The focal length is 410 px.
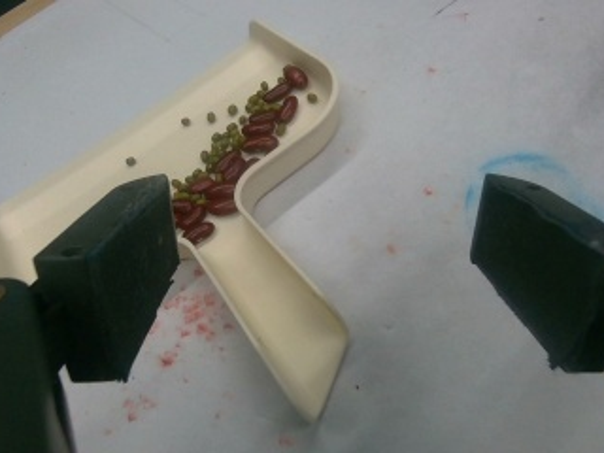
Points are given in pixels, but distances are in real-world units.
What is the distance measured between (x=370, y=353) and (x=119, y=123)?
7.50 inches

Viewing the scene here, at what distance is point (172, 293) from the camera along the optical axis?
0.542 ft

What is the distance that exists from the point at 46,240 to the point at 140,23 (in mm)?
177

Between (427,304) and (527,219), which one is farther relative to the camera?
(427,304)

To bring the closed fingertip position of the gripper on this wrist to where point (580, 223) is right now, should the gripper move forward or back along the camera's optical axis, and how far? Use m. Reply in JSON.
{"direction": "back", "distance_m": 0.030}

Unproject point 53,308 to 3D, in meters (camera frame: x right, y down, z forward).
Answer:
(-0.042, 0.014, 0.070)

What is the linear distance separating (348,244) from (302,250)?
0.059 feet

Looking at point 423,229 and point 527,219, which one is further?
point 423,229

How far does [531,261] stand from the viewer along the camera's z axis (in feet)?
0.281

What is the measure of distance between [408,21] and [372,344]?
0.175 m

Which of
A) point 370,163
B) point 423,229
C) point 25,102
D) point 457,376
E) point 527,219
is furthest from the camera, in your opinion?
point 25,102

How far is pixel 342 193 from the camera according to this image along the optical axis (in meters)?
0.173

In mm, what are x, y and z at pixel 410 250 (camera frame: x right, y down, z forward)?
(40, 9, 152)

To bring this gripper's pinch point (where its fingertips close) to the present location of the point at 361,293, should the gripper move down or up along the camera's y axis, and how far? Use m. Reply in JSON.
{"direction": "down", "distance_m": 0.029}

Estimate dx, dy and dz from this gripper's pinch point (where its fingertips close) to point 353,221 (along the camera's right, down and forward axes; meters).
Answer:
(0.015, 0.003, 0.056)

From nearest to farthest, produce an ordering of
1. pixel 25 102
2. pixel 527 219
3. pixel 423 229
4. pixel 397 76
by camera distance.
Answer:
pixel 527 219 → pixel 423 229 → pixel 397 76 → pixel 25 102

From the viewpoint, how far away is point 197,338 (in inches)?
6.00

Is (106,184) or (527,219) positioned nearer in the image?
(527,219)

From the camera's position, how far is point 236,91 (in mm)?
223

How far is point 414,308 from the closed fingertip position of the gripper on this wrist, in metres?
0.057

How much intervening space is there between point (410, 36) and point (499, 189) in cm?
15.1

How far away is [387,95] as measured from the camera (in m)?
0.196

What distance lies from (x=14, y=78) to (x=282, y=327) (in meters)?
0.283

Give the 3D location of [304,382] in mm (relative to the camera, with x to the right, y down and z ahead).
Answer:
(1, 52, 136)

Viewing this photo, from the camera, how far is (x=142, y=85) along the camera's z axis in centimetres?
24.9

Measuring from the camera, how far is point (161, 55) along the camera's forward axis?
10.26 inches

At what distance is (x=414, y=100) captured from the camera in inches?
7.48
